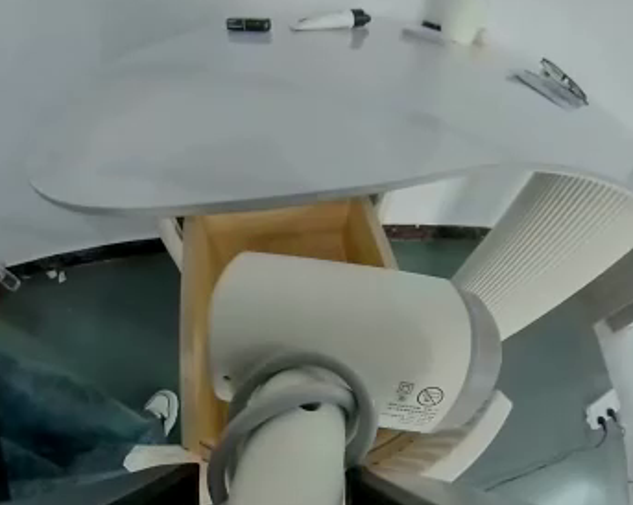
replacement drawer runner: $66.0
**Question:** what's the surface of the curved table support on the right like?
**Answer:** it's covered in narrow parallel ridges.

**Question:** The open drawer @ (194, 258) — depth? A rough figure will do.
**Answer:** Close to 28 cm.

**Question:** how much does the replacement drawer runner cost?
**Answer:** the replacement drawer runner costs $66.0.

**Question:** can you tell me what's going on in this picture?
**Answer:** a pale robot arm or gripper is reaching down over an open wooden drawer beneath a curvy white table with a few small items on top, and part of a person shows at the lower left.

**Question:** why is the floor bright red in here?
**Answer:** it's not red, it's dark green

